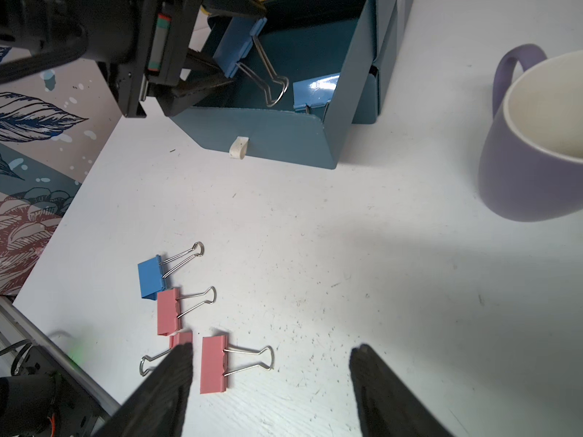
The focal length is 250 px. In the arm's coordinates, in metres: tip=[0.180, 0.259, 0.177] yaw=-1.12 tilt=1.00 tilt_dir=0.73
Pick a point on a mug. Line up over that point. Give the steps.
Mug: pixel (532, 182)
Spot straight below the gripper: (338, 355)
Gap right in the image ≈ 0.152 m
Gap up in the image ≈ 0.099 m
Image right, in the arm's axes = (cos(yaw), sin(yaw)) = (cos(-1.12), sin(-1.12)) = (0.436, -0.900)
Image up, in the arm's axes = (-sin(yaw), cos(yaw)) = (0.900, 0.436)
Move = gap right × image right + gap up × image up = 0.152 × (0.436, -0.900) + 0.099 × (0.900, 0.436) = (0.155, -0.094) m
New position = tip + move = (0.180, 0.259) + (0.155, -0.094) = (0.335, 0.165) m
Distance to move = √(0.155² + (-0.094)²) = 0.181 m
Lined up before the move (within 0.02 m)? 0.181 ≥ 0.02, so no
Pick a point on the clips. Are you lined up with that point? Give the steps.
Clips: pixel (213, 365)
Spot straight below the gripper: (338, 355)
Gap right in the image ≈ -0.132 m
Gap up in the image ≈ -0.011 m
Image right, in the arm's axes = (cos(yaw), sin(yaw)) = (cos(-1.12), sin(-1.12)) = (0.436, -0.900)
Image up, in the arm's axes = (-sin(yaw), cos(yaw)) = (0.900, 0.436)
Move = gap right × image right + gap up × image up = -0.132 × (0.436, -0.900) + (-0.011) × (0.900, 0.436) = (-0.067, 0.114) m
New position = tip + move = (0.180, 0.259) + (-0.067, 0.114) = (0.113, 0.373) m
Distance to move = √((-0.067)² + 0.114²) = 0.132 m
Lined up (within 0.02 m)? 0.132 ≥ 0.02, so no
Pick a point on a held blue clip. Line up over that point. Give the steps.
Held blue clip: pixel (238, 46)
Spot straight below the gripper: (338, 355)
Gap right in the image ≈ -0.032 m
Gap up in the image ≈ 0.214 m
Image right, in the arm's axes = (cos(yaw), sin(yaw)) = (cos(-1.12), sin(-1.12)) = (0.436, -0.900)
Image up, in the arm's axes = (-sin(yaw), cos(yaw)) = (0.900, 0.436)
Move = gap right × image right + gap up × image up = -0.032 × (0.436, -0.900) + 0.214 × (0.900, 0.436) = (0.179, 0.122) m
New position = tip + move = (0.180, 0.259) + (0.179, 0.122) = (0.359, 0.381) m
Distance to move = √(0.179² + 0.122²) = 0.217 m
Lined up before the move (within 0.02 m)? 0.217 ≥ 0.02, so no
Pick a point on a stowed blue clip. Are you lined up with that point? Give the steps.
Stowed blue clip: pixel (313, 91)
Spot straight below the gripper: (338, 355)
Gap right in the image ≈ 0.016 m, ignoring height (the point only appears left of the landing spot because of the viewpoint)
Gap up in the image ≈ 0.226 m
Image right, in the arm's axes = (cos(yaw), sin(yaw)) = (cos(-1.12), sin(-1.12)) = (0.436, -0.900)
Image up, in the arm's axes = (-sin(yaw), cos(yaw)) = (0.900, 0.436)
Move = gap right × image right + gap up × image up = 0.016 × (0.436, -0.900) + 0.226 × (0.900, 0.436) = (0.210, 0.084) m
New position = tip + move = (0.180, 0.259) + (0.210, 0.084) = (0.390, 0.343) m
Distance to move = √(0.210² + 0.084²) = 0.226 m
Lined up (within 0.02 m)? 0.226 ≥ 0.02, so no
